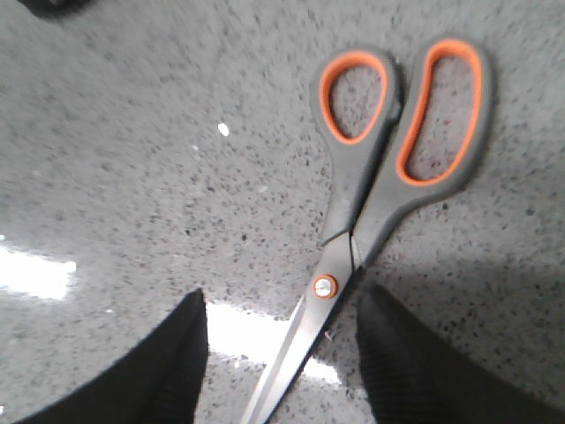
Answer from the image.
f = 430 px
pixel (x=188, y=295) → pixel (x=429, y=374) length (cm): 5.9
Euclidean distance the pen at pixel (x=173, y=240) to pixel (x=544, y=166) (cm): No pen visible
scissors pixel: (x=371, y=204)
